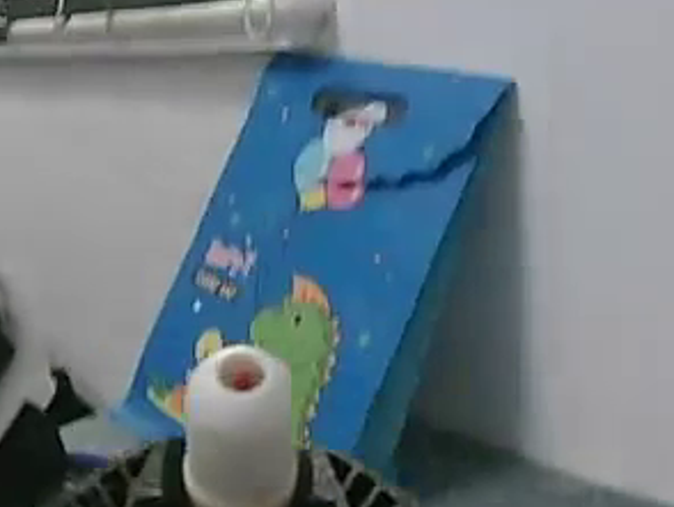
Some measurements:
<question>What's the camera depth reading for the spot at pixel (x=317, y=370)?
(1) 26.1 centimetres (2) 55.9 centimetres</question>
<answer>(2)</answer>
<question>From this vantage point, how far off is the spot at pixel (x=519, y=313)?
(1) 16.8 centimetres (2) 31.3 centimetres (3) 58.3 centimetres</question>
<answer>(3)</answer>
<question>Where along the depth axis is the spot at pixel (x=457, y=294), counting from the camera?
(1) 23.7 centimetres (2) 38.2 centimetres (3) 61.4 centimetres</question>
<answer>(3)</answer>
<question>Say the depth of the spot at pixel (x=283, y=168).
(1) 167.8 centimetres (2) 103.4 centimetres (3) 63.7 centimetres</question>
<answer>(3)</answer>
<question>So how far away from us is the spot at pixel (x=221, y=485) in this picture?
(1) 11.8 centimetres (2) 3.3 centimetres (3) 5.0 centimetres (4) 7.7 centimetres</question>
<answer>(1)</answer>
